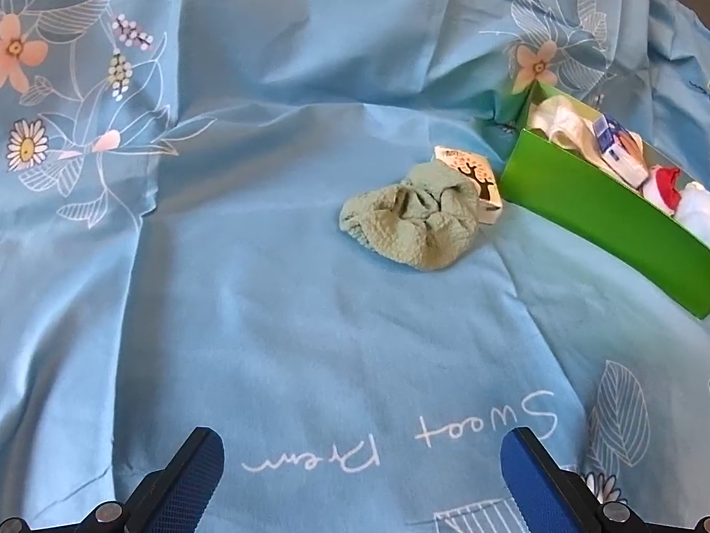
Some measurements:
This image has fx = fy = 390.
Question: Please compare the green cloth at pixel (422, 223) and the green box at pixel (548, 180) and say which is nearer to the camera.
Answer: The green cloth.

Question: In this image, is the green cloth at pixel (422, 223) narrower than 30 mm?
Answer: Nope.

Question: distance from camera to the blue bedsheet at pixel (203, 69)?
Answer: 299 mm.

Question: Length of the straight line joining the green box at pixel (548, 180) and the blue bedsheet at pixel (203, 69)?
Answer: 338 mm.

